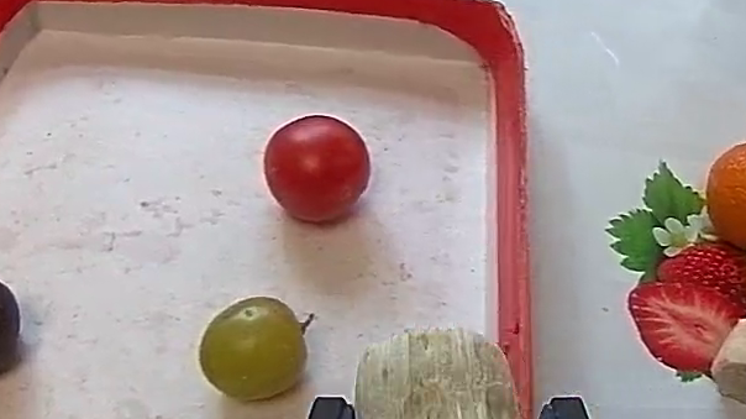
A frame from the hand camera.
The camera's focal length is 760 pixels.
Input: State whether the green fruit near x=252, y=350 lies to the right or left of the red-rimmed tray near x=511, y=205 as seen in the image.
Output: Left.
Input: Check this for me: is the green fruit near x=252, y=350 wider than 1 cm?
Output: Yes.
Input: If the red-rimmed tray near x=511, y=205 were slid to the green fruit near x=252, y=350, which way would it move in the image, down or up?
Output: Down.
